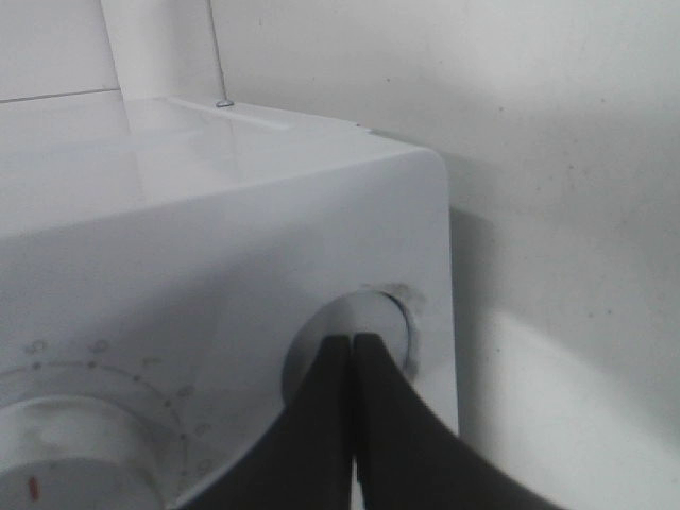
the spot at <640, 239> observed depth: 102 mm.
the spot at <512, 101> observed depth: 122 mm.
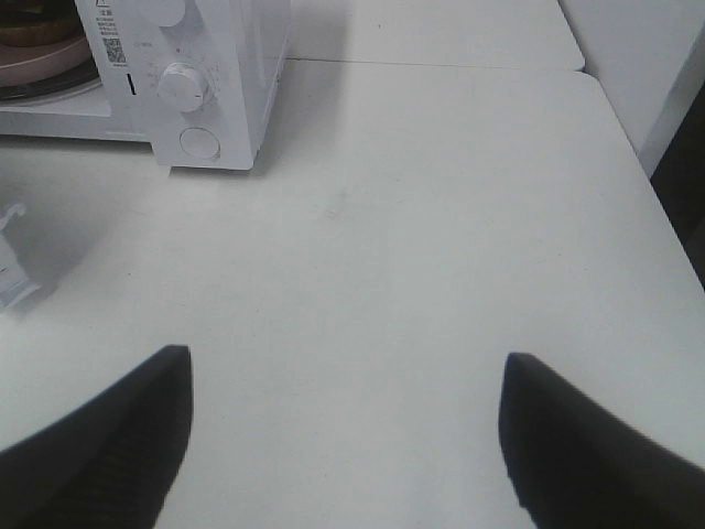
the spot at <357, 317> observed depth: 430 mm.
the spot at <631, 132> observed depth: 604 mm.
